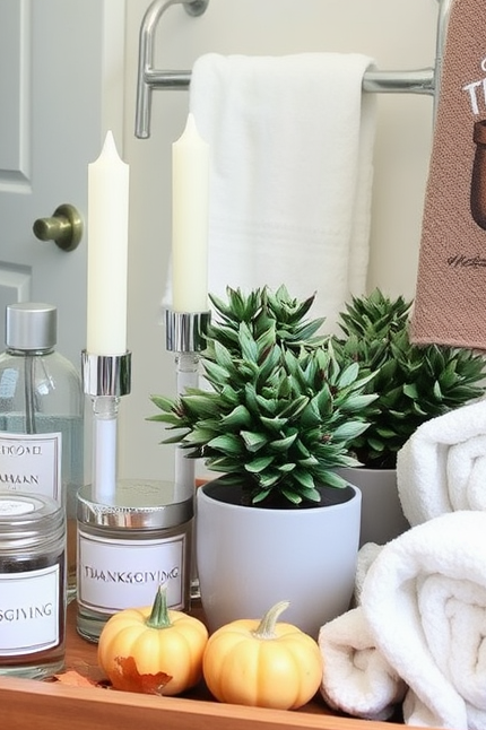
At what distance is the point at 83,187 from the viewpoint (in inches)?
43.3

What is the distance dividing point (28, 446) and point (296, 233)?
10.5 inches

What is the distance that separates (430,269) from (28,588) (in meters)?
0.34

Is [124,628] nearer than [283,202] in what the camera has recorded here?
Yes

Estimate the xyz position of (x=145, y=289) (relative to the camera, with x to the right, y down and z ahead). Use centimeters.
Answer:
(-8, -6, 110)

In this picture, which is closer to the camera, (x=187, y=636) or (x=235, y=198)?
(x=187, y=636)

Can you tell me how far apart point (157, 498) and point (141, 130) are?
0.33 metres

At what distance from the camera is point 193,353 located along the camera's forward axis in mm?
951

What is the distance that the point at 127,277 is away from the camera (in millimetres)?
1073

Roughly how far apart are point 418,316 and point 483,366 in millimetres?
83

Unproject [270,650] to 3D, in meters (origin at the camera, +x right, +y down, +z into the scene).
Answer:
(0.01, 0.16, 0.75)

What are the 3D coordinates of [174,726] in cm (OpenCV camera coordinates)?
(-4, 19, 71)

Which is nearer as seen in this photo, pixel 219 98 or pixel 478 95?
pixel 478 95

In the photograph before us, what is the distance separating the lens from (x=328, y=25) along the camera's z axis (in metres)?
1.02

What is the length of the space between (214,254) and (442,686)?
448 mm

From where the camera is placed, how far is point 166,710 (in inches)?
27.8

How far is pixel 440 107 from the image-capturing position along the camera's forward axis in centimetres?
91

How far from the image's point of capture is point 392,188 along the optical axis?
3.34 ft

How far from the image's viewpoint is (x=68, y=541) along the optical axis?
1.03 m

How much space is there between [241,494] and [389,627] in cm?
15

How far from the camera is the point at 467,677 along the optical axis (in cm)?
72
